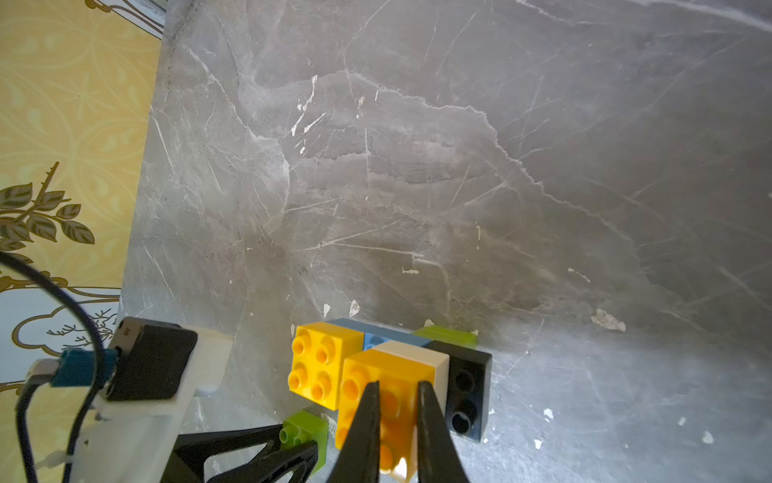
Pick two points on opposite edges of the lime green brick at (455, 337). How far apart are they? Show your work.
Real span ≈ 3.2 cm
Edge pixels: (419, 328), (476, 342)
Apparent span = sqrt((476 - 419)^2 + (342 - 328)^2) = 59 px
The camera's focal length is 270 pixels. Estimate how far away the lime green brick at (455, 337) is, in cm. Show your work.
Depth = focal length * real span / apparent span = 270 * 3.2 / 59 = 14.6 cm
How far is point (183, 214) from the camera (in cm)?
31.7
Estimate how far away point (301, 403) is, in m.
0.212
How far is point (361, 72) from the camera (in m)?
0.214
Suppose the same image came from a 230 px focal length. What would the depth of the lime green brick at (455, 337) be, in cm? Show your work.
Depth = focal length * real span / apparent span = 230 * 3.2 / 59 = 12.5 cm
